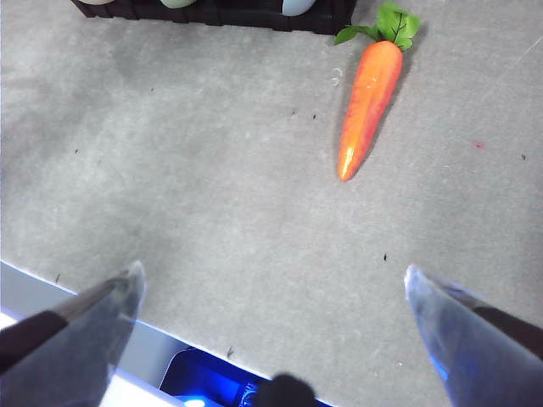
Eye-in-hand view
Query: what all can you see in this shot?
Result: A carrot with green leaves, part of a black container holding pale rounded objects, gripper fingers, and a blue-lit area past the edge of a grey surface.
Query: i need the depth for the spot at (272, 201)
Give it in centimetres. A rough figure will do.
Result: 39
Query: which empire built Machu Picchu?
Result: the Inca Empire
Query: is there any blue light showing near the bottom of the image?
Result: Yes, there's a blue glow near the bottom edge.
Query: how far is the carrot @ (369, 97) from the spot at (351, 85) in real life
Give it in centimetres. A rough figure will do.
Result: 5
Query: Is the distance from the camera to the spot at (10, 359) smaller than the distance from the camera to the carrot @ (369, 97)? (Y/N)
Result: Y
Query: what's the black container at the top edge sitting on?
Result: the grey speckled surface
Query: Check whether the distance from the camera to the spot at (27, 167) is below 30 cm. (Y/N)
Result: N
